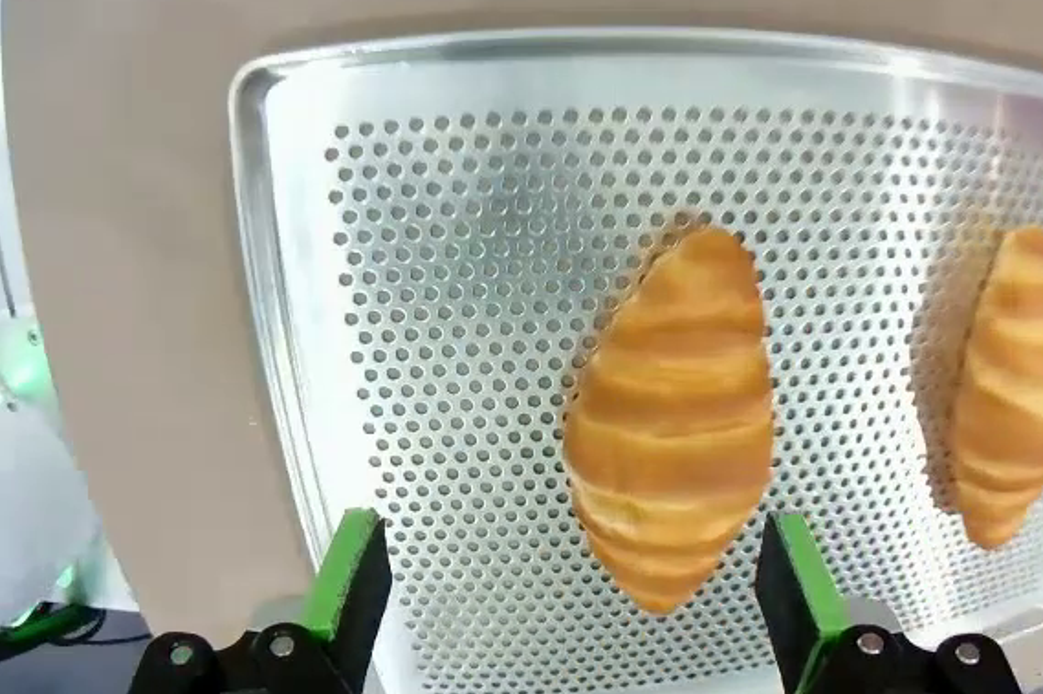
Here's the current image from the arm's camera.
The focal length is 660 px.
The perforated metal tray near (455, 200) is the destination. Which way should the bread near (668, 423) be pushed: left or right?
left
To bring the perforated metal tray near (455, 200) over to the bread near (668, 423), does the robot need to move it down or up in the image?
down
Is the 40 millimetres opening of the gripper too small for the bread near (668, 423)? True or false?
true
